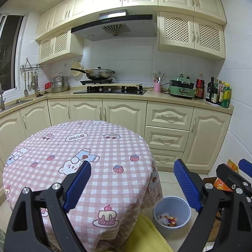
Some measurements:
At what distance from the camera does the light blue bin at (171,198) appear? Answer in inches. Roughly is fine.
25

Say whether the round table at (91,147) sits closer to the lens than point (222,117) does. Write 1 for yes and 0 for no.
1

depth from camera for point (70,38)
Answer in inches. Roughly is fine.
45

